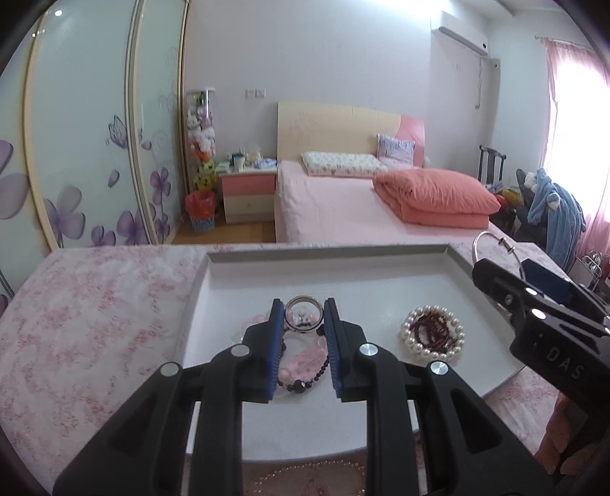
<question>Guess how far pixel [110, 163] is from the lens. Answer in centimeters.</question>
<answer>84.9 centimeters.</answer>
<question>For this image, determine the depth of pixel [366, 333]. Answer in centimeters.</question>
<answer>20.6 centimeters.</answer>
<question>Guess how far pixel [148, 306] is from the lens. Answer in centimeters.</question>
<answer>21.4 centimeters.</answer>
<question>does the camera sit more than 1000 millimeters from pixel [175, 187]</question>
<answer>Yes.</answer>
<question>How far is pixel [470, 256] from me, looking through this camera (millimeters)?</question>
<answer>335 millimeters.</answer>
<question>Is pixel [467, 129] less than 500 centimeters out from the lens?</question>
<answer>Yes.</answer>
